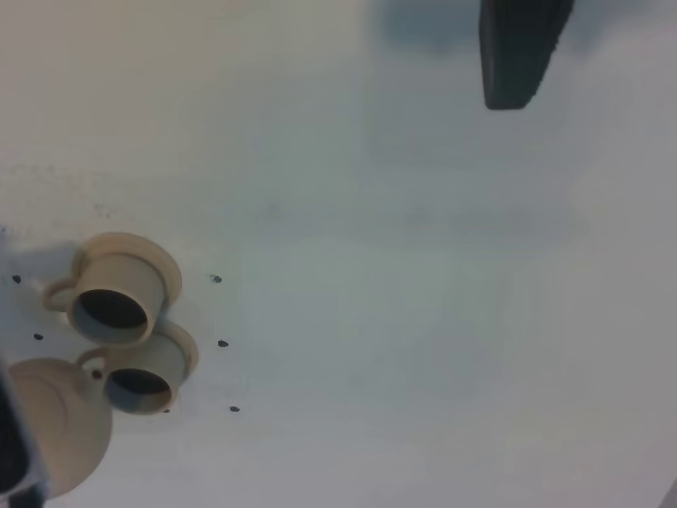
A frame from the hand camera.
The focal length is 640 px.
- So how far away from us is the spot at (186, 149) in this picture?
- It's roughly 12.0 in from the lens.
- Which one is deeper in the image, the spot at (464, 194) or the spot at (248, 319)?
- The spot at (248, 319) is deeper.
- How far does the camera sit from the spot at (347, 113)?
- The camera is 11.5 in from the spot at (347, 113).
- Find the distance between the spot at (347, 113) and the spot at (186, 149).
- It's about 3.1 in.
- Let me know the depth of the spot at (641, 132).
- It's roughly 11.6 in from the lens.
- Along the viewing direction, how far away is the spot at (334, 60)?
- 10.9 in, roughly.
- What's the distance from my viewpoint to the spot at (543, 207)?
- Somewhere near 12.5 in.
